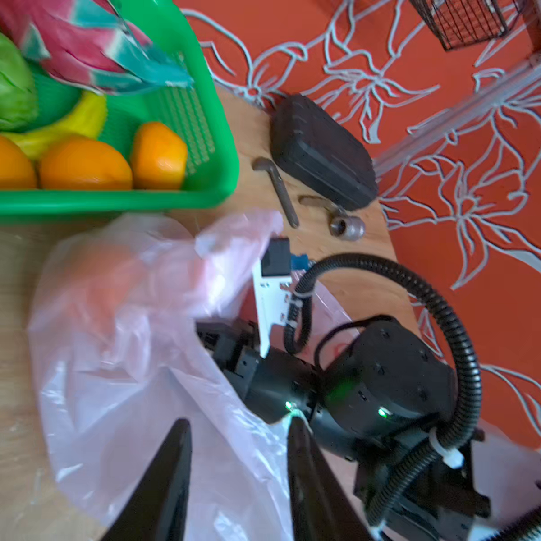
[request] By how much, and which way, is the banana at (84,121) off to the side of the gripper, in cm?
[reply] 15 centimeters left or so.
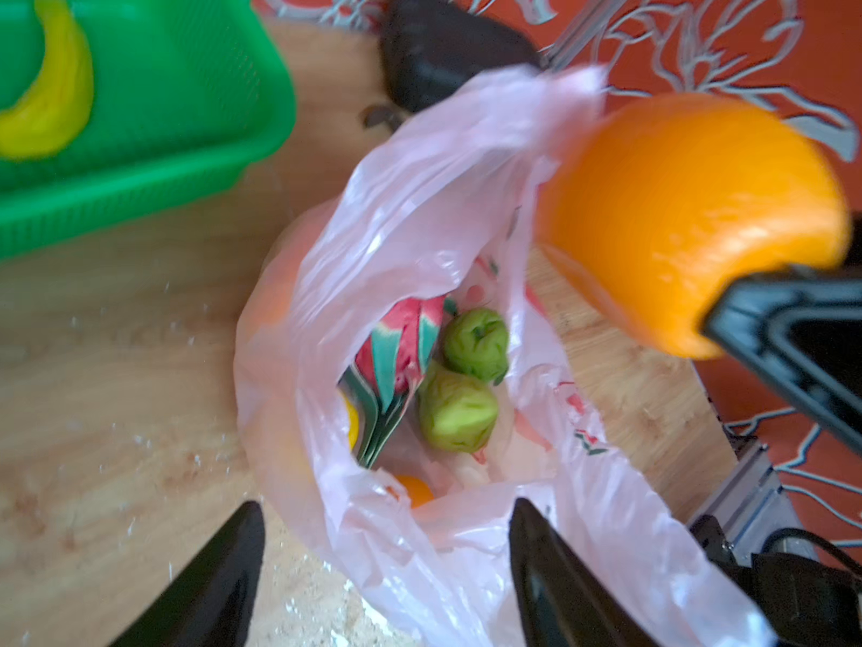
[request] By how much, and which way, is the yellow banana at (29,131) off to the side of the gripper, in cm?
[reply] 25 centimeters left or so.
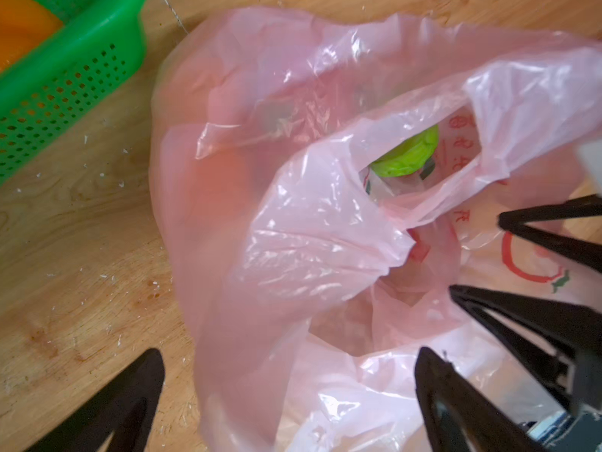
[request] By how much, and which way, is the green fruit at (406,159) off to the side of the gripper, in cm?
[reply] 9 centimeters right or so.
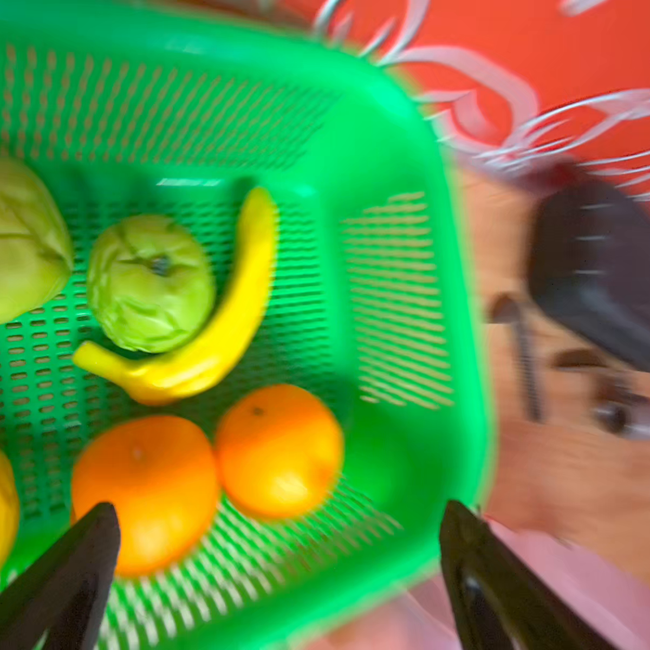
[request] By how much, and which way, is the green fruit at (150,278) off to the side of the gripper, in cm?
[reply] 6 centimeters left or so.
